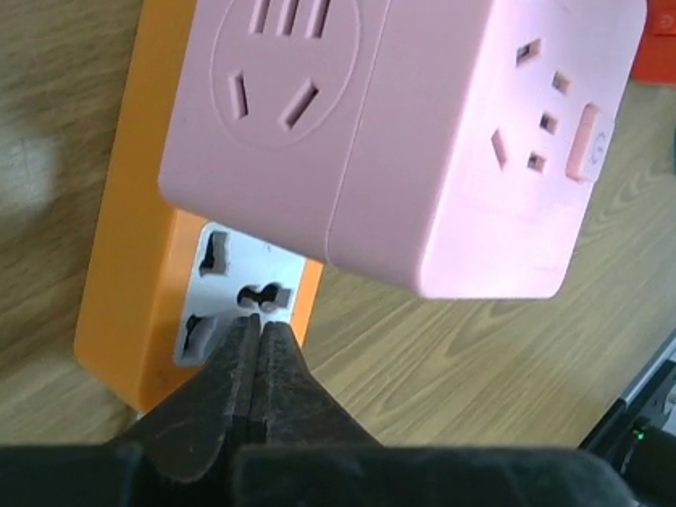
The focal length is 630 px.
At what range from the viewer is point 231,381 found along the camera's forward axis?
10.0 centimetres

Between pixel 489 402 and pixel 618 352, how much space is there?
0.596 ft

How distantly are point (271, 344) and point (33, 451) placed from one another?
0.088m

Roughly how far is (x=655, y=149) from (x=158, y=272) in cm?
37.3

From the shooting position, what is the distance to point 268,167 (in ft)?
0.324

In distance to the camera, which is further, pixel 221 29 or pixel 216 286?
pixel 216 286

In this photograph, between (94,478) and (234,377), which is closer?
(94,478)

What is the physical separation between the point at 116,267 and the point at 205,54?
0.053m

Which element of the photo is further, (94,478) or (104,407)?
(104,407)

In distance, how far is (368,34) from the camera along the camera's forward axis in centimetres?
8.9

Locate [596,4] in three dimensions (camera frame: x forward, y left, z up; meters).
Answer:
(0.102, -0.040, 0.039)

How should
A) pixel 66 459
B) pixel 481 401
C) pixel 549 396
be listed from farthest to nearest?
1. pixel 549 396
2. pixel 481 401
3. pixel 66 459

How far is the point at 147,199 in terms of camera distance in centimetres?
13.1

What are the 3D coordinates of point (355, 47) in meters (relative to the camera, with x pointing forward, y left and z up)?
(0.090, -0.002, 0.029)

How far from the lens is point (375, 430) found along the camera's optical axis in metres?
0.263

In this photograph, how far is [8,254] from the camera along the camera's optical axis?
0.134 meters

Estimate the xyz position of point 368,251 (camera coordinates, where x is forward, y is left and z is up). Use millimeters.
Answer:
(88, -4, 0)

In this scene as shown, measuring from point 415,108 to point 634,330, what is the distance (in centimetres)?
45.6

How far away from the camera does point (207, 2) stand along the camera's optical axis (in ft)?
0.361

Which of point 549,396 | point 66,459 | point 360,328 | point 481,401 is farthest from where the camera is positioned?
point 549,396

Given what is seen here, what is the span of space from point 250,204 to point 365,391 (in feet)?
0.535

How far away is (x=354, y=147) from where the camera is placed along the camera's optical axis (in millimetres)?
90

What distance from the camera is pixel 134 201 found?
5.29 inches
